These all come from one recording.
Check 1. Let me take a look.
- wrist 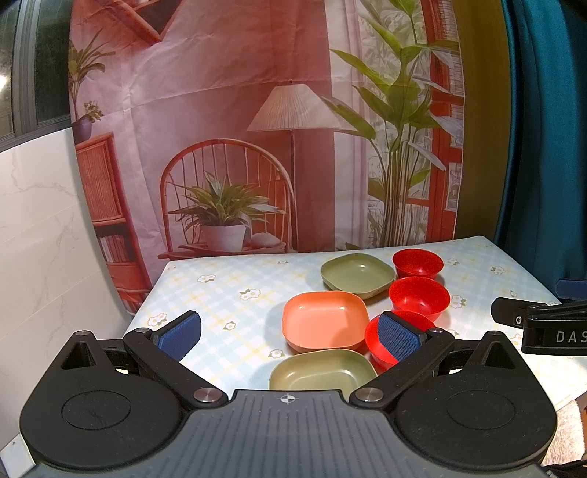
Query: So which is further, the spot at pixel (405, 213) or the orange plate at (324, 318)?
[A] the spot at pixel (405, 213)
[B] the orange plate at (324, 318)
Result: A
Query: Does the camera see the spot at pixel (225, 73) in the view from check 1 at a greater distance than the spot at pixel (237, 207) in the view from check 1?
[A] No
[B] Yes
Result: A
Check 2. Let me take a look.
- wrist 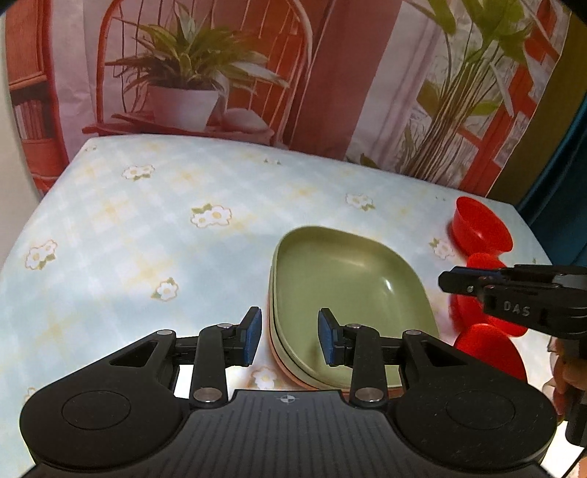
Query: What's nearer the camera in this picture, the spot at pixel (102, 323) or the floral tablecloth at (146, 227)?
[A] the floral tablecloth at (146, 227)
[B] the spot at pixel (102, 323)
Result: B
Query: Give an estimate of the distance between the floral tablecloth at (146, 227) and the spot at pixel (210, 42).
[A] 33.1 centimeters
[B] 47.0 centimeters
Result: A
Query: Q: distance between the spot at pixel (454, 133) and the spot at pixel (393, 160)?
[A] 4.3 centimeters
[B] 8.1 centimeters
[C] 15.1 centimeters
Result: C
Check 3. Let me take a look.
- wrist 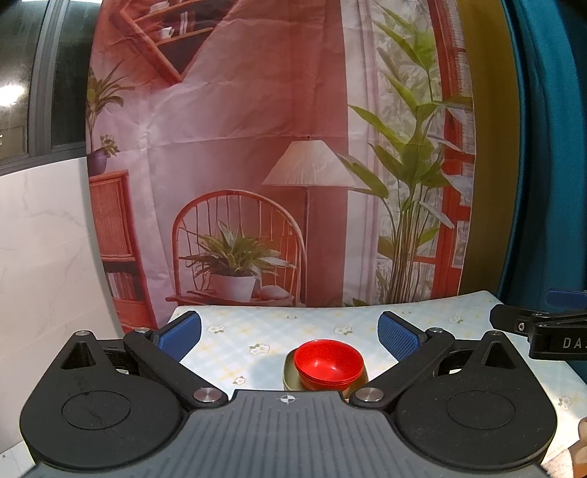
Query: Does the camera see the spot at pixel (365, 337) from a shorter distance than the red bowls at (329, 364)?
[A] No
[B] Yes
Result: A
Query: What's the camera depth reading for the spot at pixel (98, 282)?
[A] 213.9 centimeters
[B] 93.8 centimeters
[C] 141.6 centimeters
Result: B
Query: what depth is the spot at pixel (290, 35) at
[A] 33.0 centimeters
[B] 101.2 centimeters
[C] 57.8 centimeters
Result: C
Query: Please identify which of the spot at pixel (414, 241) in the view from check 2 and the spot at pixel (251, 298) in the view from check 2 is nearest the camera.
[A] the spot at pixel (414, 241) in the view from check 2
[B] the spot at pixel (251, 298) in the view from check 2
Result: B
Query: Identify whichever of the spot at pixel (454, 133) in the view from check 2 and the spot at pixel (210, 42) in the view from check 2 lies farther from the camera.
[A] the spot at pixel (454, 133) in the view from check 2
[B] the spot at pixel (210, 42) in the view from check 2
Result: A
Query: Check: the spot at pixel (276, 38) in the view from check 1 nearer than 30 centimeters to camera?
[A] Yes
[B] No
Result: B
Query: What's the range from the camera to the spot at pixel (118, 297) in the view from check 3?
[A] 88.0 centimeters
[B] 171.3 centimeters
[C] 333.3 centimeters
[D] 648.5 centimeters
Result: A
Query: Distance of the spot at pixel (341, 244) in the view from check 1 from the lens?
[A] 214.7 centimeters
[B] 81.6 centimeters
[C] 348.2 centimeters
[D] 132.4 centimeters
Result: B
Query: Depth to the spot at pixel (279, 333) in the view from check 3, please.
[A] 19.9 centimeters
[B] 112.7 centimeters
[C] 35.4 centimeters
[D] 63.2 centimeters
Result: D
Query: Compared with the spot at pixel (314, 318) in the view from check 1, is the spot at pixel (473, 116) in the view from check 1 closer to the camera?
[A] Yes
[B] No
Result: B
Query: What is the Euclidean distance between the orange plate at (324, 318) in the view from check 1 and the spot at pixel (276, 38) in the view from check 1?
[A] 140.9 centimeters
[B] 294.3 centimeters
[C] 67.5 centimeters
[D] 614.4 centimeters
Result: C
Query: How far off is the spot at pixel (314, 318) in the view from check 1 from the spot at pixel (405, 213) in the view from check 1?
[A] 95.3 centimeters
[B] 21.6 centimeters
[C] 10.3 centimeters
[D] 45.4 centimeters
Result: D
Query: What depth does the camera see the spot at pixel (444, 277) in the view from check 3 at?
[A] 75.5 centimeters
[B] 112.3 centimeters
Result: A
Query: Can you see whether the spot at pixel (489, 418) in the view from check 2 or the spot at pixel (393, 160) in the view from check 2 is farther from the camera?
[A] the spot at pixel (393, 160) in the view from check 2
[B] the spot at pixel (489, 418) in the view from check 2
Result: A
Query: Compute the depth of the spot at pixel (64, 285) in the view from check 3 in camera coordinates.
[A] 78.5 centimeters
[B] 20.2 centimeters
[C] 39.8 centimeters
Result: A
